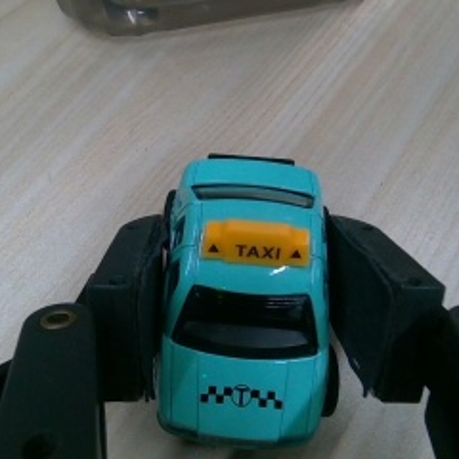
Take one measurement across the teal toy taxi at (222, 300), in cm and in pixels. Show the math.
Physical size ≈ 3.1 cm
Edges: (163, 298), (325, 305)
Apparent size = sqrt((325 - 163)^2 + (305 - 298)^2) = 162 px
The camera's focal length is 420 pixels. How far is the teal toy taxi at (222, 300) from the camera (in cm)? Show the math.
Distance = focal length * physical size / apparent size = 420 * 3.1 / 162 = 8.0 cm
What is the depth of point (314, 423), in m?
0.076
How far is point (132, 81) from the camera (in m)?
0.142
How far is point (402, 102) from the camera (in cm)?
14.0
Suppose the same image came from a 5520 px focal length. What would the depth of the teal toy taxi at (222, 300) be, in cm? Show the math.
Distance = focal length * physical size / apparent size = 5520 * 3.1 / 162 = 105.6 cm
